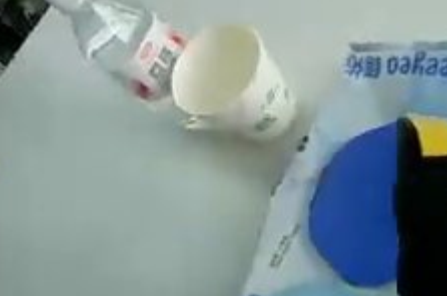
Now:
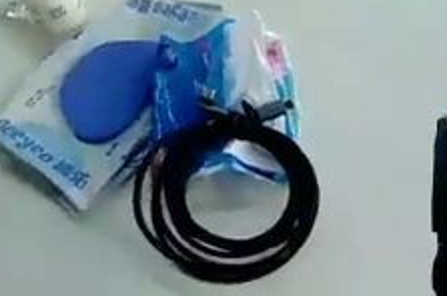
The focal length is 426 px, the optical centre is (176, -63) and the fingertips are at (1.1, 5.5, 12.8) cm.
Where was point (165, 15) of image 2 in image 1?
[407, 72]
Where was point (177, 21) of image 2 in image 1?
[426, 76]
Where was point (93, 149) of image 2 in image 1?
[377, 292]
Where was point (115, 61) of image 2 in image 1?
[365, 160]
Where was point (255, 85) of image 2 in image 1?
out of view
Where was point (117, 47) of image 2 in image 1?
[362, 141]
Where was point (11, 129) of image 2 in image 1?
out of view
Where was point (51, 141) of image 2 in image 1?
out of view
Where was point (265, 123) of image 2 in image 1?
out of view
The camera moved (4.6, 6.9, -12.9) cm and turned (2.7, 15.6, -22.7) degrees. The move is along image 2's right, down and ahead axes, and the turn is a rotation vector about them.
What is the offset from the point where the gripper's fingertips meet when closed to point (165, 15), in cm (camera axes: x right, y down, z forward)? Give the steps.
Same point in image 1: (407, 72)
Lens distortion: too large to triangulate
Estimated depth ≈ 39.5 cm
Right of the camera = (x - centre x) · depth / focal length = (165 - 176) · 39.5 / 426 = -1.0 cm
Down from the camera = (y - centre y) · depth / focal length = (15 - (-63)) · 39.5 / 426 = 7.2 cm
Offset = (right, down, depth) - fingertips = (-1.0, 7.2, 39.5) - (1.1, 5.5, 12.8) = (-2.1, 1.7, 26.7) cm
Would the fingertips close on that exact spot? no
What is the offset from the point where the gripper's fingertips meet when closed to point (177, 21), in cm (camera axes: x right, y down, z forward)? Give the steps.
Same point in image 1: (426, 76)
Lens distortion: too large to triangulate
Estimated depth ≈ 38.4 cm
Right of the camera = (x - centre x) · depth / focal length = (177 - 176) · 38.4 / 426 = 0.1 cm
Down from the camera = (y - centre y) · depth / focal length = (21 - (-63)) · 38.4 / 426 = 7.6 cm
Offset = (right, down, depth) - fingertips = (0.1, 7.6, 38.4) - (1.1, 5.5, 12.8) = (-1.0, 2.1, 25.6) cm
Would the fingertips close on that exact spot? no
